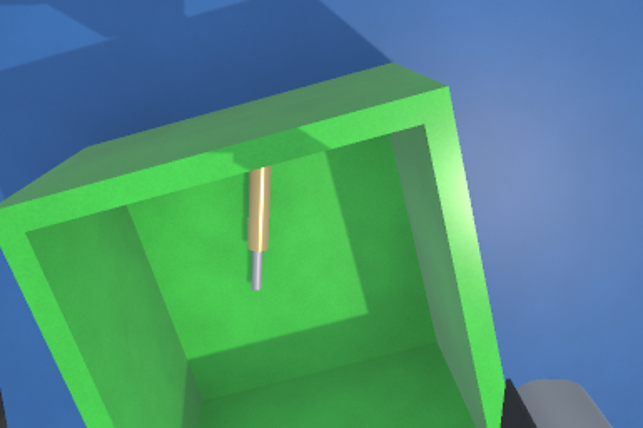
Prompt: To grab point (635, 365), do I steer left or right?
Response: right

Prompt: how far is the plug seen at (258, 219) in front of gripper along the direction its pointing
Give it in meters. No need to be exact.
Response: 0.12

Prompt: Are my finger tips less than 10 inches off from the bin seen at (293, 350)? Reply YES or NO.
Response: YES

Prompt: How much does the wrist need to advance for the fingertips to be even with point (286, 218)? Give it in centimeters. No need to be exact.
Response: 13

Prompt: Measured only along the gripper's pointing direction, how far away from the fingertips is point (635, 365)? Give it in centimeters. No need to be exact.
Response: 14

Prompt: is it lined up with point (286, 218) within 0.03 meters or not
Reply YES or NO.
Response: YES

